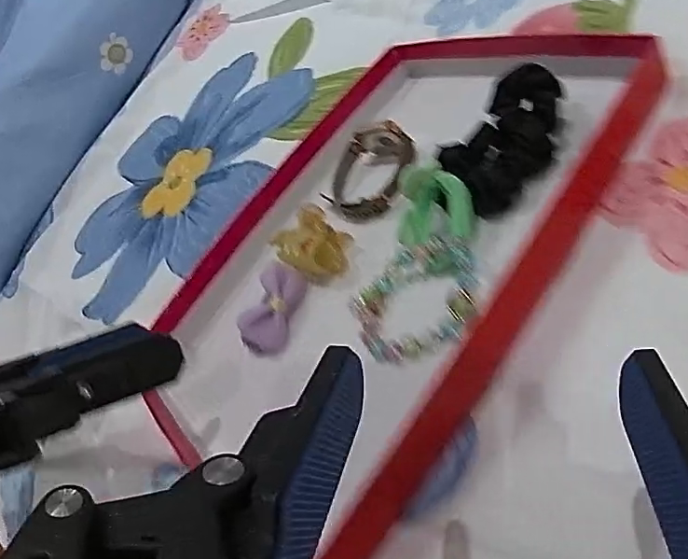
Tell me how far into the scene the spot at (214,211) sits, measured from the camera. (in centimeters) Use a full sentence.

Looking through the camera, the spot at (214,211) is about 41.4 centimetres away.

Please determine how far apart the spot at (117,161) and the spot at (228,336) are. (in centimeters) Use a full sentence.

The estimated distance from the spot at (228,336) to the spot at (117,161) is 34.8 centimetres.

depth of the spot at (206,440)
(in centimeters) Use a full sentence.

In camera coordinates, the spot at (206,440) has a depth of 29.6 centimetres.

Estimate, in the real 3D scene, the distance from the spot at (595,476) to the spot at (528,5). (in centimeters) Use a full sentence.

A string stretched from the spot at (595,476) to the spot at (528,5) would measure 30.2 centimetres.

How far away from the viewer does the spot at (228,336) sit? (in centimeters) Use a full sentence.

As far as I can tell, the spot at (228,336) is 33.4 centimetres from the camera.

